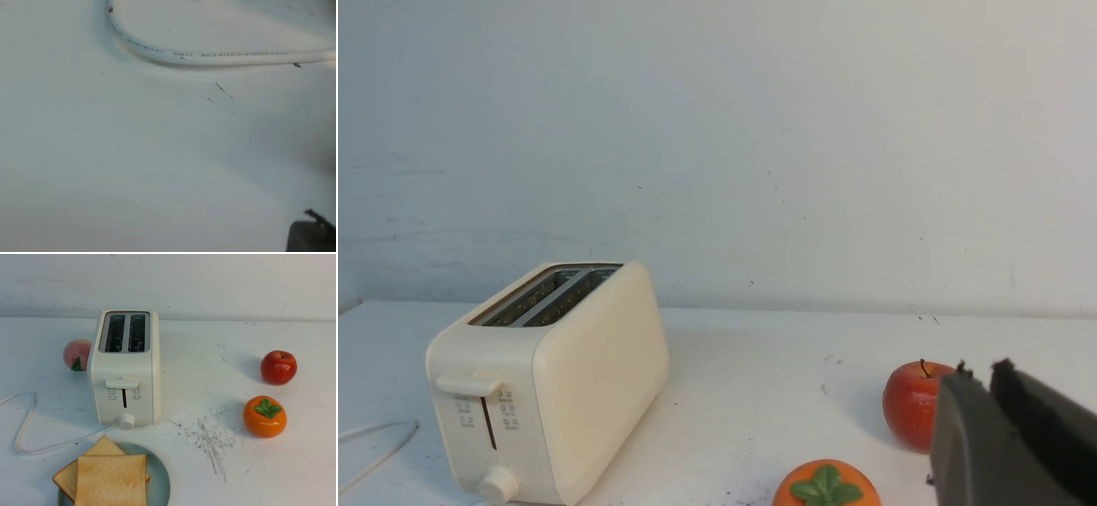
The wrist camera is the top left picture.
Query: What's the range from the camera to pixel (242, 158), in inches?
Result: Roughly 11.3 inches.
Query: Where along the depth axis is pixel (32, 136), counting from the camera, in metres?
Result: Pixel (32, 136) sits about 0.248 metres away.
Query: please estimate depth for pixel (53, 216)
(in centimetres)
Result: It's 22.6 centimetres away.
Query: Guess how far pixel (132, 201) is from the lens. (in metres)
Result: Depth: 0.246 metres.
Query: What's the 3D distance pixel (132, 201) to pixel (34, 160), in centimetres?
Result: I get 4.4 centimetres.
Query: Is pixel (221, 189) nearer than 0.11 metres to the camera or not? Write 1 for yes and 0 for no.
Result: 0
